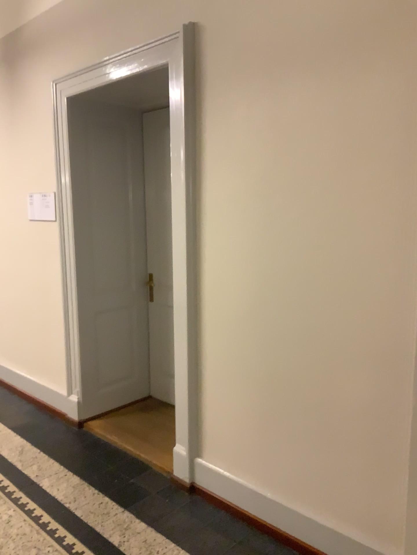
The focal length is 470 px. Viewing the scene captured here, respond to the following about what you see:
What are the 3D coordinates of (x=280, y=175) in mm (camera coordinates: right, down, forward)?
(328, -434, 2104)

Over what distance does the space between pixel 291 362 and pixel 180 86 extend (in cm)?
149

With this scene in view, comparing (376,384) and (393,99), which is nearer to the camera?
(393,99)

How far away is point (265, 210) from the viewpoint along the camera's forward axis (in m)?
2.18

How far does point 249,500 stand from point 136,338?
1730 millimetres

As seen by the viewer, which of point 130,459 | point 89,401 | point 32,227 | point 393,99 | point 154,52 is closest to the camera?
point 393,99

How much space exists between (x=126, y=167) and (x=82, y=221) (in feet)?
1.84

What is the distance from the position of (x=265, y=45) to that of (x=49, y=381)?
9.83 ft

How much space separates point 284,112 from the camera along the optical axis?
2055mm

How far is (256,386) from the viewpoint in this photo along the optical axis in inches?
90.8

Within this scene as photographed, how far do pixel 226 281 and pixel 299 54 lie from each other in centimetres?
110

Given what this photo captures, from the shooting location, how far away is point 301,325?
210 centimetres

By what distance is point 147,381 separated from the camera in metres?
3.87

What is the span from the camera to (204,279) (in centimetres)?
247

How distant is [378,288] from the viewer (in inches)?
72.3

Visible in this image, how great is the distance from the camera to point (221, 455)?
2512mm

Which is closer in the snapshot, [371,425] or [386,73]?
[386,73]

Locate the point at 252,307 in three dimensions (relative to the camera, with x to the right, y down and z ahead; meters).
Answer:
(0.22, 0.18, 2.29)

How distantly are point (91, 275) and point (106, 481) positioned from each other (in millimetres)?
1410

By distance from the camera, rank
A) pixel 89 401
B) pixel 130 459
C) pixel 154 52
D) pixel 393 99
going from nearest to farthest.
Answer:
pixel 393 99, pixel 154 52, pixel 130 459, pixel 89 401

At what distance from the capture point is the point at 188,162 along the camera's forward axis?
7.96 feet

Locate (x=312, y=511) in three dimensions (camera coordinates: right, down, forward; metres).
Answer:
(0.48, 1.10, 2.13)
